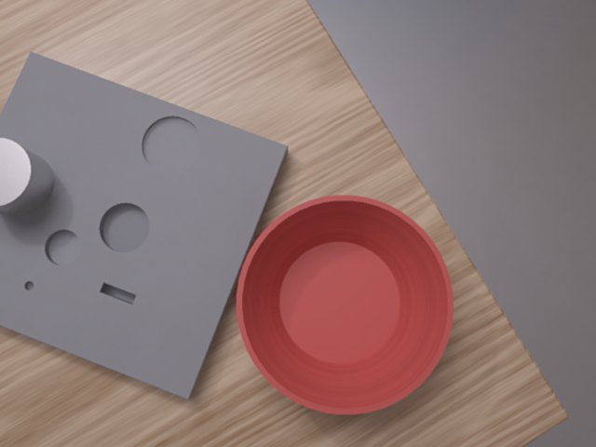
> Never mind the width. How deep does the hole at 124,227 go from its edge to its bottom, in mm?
7
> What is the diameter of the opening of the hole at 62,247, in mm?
22
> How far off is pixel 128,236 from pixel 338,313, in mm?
141
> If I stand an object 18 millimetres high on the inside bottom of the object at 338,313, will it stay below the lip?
Yes.
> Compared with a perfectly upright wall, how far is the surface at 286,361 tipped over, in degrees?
28
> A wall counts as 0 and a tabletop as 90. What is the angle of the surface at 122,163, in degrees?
90
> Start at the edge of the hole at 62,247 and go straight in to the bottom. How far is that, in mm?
6
